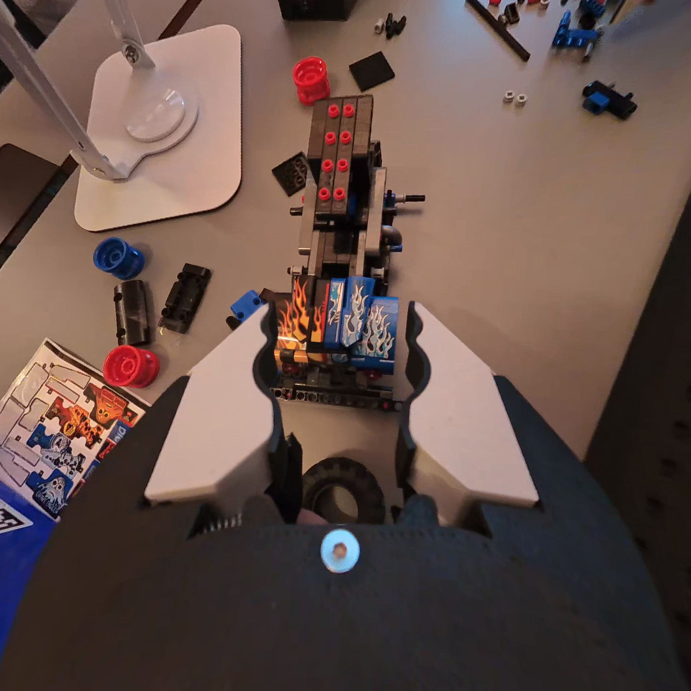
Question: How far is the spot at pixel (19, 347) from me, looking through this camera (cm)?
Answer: Around 26.7 centimeters.

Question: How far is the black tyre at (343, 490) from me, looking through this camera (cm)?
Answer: Around 19.6 centimeters.

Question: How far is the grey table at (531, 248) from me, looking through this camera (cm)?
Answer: Around 21.8 centimeters.

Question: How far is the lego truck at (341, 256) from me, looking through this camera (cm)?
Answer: Around 17.5 centimeters.

